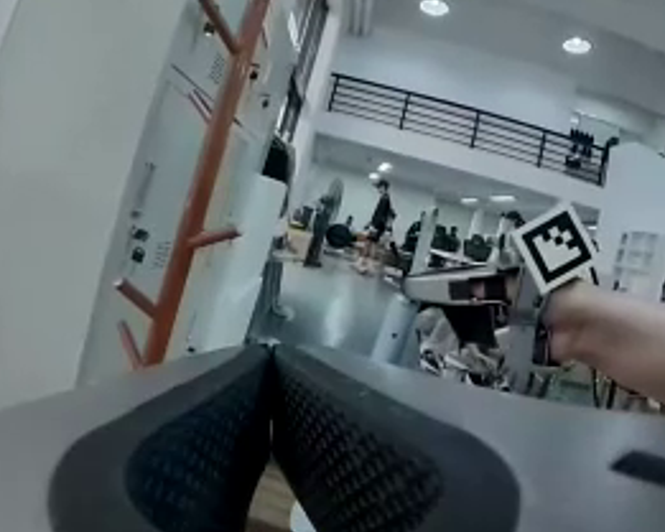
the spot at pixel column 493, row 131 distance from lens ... 434.8 cm.
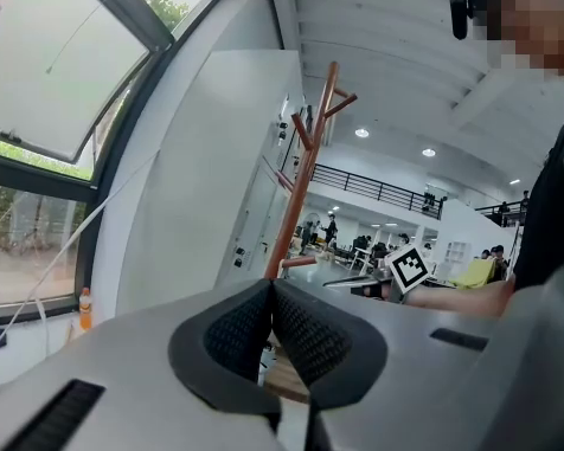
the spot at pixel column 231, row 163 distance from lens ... 52.5 cm.
